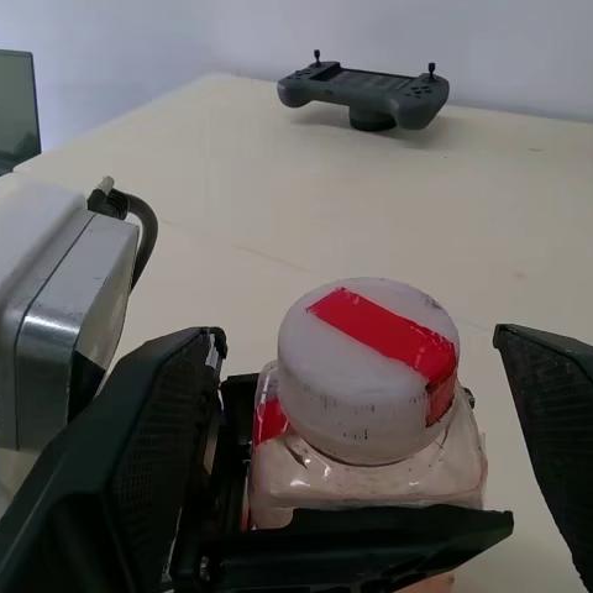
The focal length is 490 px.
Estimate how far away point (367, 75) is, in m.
0.600
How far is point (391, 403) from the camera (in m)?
0.081
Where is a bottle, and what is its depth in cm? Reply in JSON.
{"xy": [366, 409], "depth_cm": 8.1}
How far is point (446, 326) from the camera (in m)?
0.091
